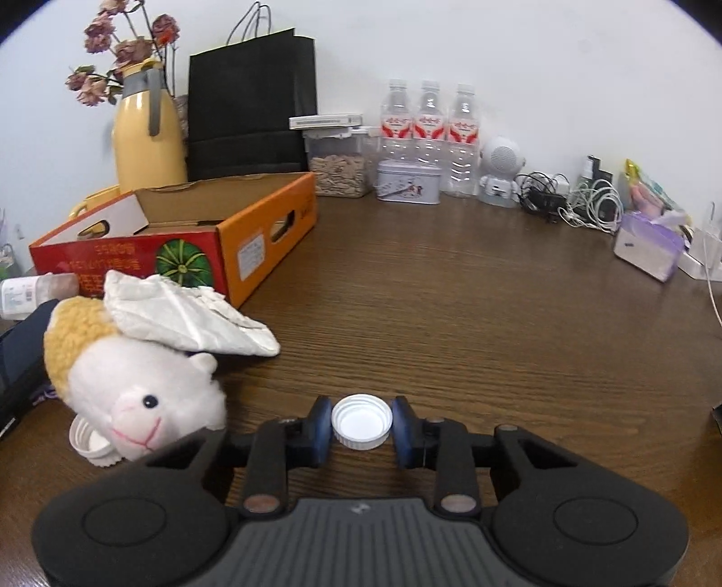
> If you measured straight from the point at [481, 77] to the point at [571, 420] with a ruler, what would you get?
62.6 cm
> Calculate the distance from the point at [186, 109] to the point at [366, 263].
57.0 cm
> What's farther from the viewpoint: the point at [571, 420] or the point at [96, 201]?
the point at [96, 201]
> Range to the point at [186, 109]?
52.0 cm
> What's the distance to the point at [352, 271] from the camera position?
31.2 cm
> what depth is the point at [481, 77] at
48.1 cm
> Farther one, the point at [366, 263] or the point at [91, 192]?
the point at [91, 192]
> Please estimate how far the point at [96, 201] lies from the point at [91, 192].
52.4 cm
